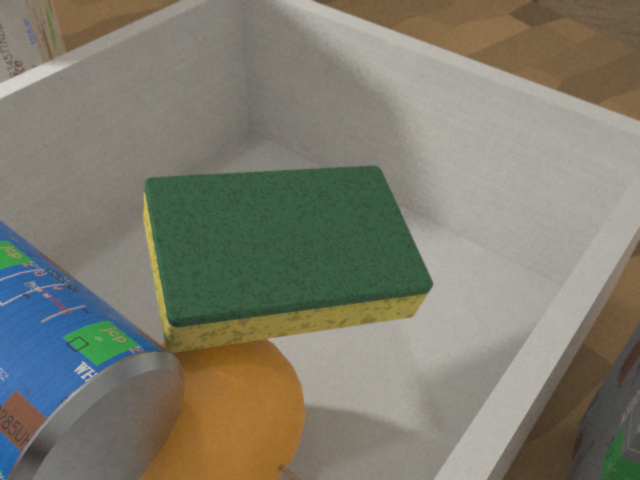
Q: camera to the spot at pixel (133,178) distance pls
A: about 43.2 cm
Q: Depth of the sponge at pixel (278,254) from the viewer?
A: about 27.1 cm
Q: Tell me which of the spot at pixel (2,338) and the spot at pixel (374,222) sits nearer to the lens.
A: the spot at pixel (2,338)
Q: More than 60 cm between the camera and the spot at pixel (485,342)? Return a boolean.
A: false
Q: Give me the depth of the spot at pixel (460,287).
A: about 40.2 cm
